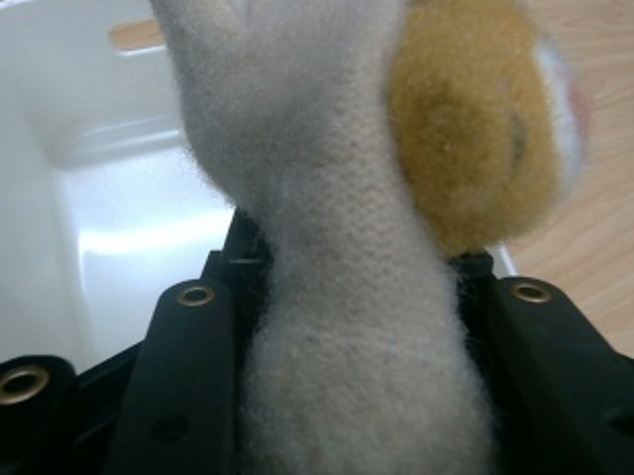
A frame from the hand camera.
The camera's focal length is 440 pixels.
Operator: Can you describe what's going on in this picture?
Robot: A fuzzy, pale plush toy with a golden-brown part on its right side is held up close between black gripper fingers. Behind it is a white plastic container on a light wood-look surface.
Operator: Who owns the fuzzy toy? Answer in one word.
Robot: Unknown
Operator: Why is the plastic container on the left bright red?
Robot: It isn't red; the plastic container on the left is white.
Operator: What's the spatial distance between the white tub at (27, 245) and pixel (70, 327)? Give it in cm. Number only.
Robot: 4.9
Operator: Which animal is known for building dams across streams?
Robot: Beavers are known for building dams across streams.
